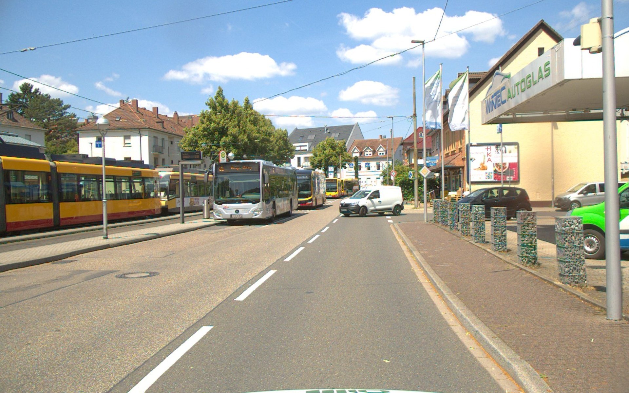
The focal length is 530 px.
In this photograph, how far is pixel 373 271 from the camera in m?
10.3

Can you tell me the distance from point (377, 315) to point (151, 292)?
3565mm

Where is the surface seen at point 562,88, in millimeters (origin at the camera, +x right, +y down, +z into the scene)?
(6573, -2703, 14291)

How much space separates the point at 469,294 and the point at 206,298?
3.74m

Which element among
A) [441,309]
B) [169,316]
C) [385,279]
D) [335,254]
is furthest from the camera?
[335,254]

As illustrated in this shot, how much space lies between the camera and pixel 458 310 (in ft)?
22.5

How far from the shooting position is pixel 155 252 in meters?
13.4

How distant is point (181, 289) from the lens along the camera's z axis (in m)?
8.38

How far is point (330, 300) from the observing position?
7356mm

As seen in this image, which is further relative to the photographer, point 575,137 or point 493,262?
point 575,137

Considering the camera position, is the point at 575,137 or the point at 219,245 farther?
the point at 575,137

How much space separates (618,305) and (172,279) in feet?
22.5

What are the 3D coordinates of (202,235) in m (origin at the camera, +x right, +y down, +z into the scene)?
(-4.23, 1.45, 19.09)

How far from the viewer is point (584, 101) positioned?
16.8 meters

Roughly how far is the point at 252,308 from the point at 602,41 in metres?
5.24

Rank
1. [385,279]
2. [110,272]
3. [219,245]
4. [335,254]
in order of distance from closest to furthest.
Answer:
[385,279] → [110,272] → [335,254] → [219,245]

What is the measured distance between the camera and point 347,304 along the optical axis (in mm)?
7186

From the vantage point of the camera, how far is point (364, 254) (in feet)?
42.8

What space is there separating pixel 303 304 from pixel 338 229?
14495 mm

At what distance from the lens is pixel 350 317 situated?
6421 mm

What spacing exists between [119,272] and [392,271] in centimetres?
528

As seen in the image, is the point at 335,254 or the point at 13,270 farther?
the point at 335,254

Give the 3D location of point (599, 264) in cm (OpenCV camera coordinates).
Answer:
(518, 126, 981)
